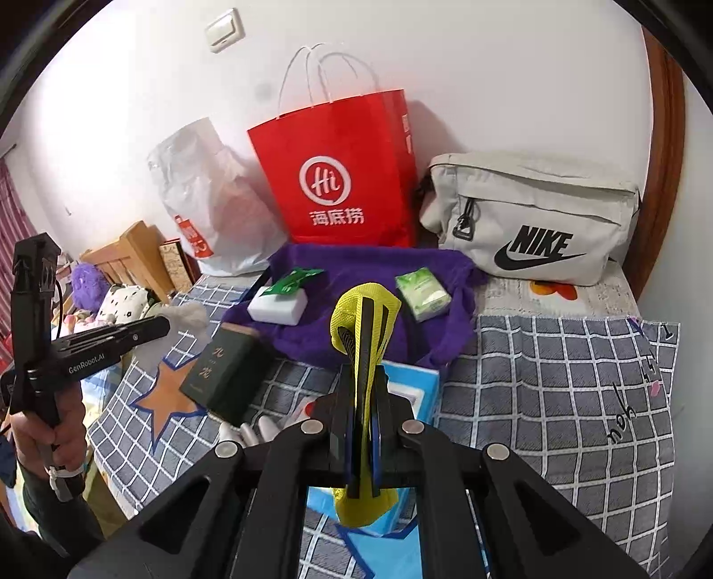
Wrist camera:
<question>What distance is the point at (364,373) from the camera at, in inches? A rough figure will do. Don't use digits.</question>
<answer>Four inches.</answer>
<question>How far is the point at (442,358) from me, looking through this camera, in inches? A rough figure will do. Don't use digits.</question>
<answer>Eleven inches.</answer>
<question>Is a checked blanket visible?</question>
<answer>Yes.</answer>
